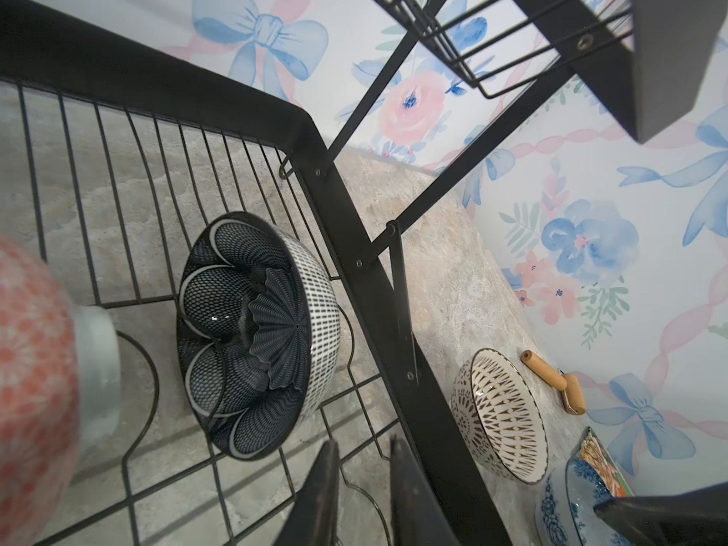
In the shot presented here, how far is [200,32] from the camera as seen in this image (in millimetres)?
298

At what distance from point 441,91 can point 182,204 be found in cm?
45.1

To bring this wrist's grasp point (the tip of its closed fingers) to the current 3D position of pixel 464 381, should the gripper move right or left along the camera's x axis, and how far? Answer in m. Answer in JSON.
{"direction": "right", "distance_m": 0.091}

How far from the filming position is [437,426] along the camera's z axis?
0.746 feet

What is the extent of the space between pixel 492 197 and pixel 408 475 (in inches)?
27.67

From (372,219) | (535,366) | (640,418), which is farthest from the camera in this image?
(640,418)

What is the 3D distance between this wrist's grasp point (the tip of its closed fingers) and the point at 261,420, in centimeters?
8.6

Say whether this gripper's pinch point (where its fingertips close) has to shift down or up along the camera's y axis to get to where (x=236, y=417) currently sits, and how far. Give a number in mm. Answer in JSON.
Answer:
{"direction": "down", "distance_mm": 22}

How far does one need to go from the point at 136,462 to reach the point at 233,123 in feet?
0.798

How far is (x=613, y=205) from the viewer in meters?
0.547

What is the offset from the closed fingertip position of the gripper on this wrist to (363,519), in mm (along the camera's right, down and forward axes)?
(-1, 108, 115)

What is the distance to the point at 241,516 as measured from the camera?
0.555 ft

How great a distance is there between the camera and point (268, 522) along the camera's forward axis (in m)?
0.175

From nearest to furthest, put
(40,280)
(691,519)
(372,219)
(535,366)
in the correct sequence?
1. (40,280)
2. (691,519)
3. (372,219)
4. (535,366)

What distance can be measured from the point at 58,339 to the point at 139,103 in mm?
211

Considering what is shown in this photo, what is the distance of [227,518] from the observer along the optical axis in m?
0.163

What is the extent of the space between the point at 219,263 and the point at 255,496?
0.423 ft

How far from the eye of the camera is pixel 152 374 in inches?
6.89

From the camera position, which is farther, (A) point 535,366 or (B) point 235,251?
(A) point 535,366

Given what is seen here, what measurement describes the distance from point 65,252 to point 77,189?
0.041 m

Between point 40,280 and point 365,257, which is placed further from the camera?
point 365,257

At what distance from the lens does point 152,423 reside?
0.541ft

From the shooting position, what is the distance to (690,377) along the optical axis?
19.39 inches

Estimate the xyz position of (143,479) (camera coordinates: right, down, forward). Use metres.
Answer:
(-0.110, 0.097, 0.152)

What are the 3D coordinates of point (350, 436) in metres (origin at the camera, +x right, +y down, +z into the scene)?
(-0.011, 0.117, 0.232)

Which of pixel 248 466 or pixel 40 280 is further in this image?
pixel 248 466

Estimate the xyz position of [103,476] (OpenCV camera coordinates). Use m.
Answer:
(-0.123, 0.090, 0.144)
